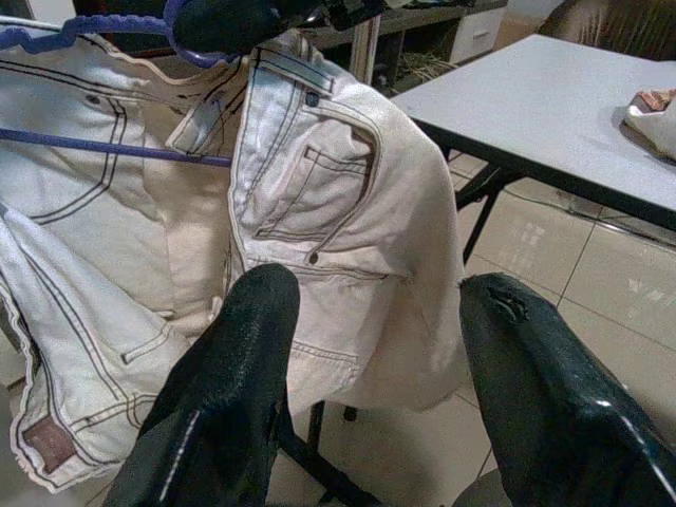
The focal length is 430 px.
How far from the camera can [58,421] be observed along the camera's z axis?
27.8 cm

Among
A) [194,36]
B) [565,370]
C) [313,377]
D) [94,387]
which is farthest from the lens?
[313,377]

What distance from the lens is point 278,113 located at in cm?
23.9

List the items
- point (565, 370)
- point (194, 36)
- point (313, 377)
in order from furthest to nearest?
point (313, 377), point (194, 36), point (565, 370)

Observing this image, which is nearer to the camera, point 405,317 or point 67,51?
point 67,51

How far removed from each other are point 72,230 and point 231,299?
27.5 cm

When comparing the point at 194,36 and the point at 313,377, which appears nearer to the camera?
the point at 194,36

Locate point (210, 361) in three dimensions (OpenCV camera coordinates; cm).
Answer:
(-2.0, 1.6, 6.6)

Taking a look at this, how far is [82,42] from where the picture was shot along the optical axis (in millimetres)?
241

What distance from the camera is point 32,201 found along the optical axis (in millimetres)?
281

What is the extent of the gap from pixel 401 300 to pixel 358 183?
6.84 inches

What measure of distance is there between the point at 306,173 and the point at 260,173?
0.097 feet

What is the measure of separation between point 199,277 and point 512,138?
0.36 meters

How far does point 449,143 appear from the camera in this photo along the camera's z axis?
482 millimetres

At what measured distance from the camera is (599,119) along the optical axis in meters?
0.53

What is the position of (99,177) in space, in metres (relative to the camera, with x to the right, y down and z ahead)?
(-0.169, -0.054, 0.299)

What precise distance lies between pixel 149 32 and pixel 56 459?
26.8 cm

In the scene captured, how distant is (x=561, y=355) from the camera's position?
66mm

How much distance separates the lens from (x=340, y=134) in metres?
0.26

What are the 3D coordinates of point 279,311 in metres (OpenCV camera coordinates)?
(-0.012, 0.011, 0.086)

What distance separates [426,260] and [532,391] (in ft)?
1.03

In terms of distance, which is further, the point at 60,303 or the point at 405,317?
the point at 405,317

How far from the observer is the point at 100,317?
29.8cm
